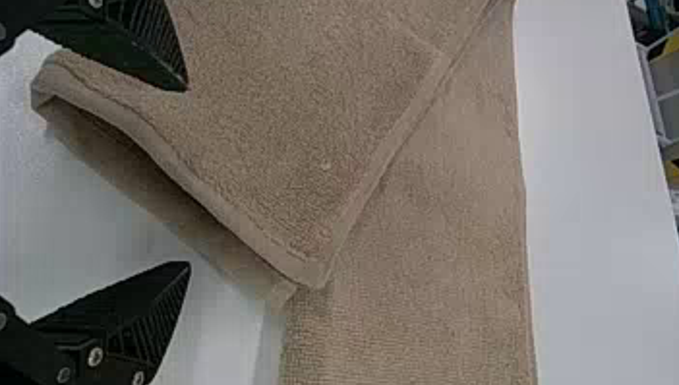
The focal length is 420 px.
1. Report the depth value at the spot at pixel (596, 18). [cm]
About 44.2 cm.
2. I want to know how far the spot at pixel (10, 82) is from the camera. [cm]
About 19.5 cm.
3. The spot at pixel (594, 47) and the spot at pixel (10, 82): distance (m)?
About 0.486 m.
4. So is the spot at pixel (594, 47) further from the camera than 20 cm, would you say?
Yes.
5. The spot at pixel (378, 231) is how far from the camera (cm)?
About 24.3 cm.
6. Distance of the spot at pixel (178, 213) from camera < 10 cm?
No.
